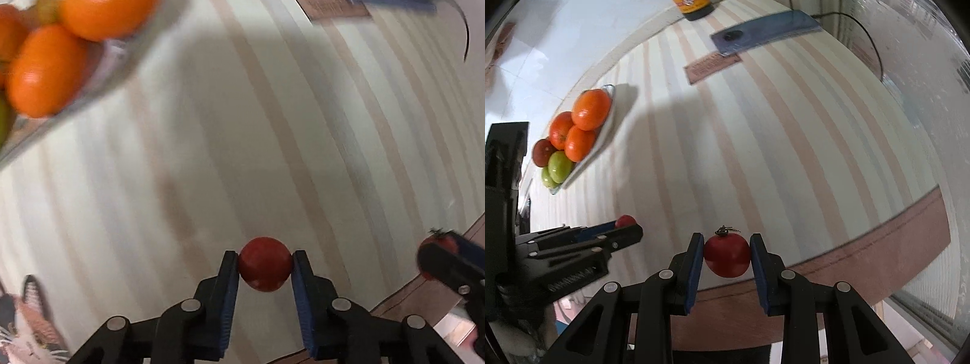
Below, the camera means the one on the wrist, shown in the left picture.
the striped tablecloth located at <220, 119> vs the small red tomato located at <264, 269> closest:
small red tomato
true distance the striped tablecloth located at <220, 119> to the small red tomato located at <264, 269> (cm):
10
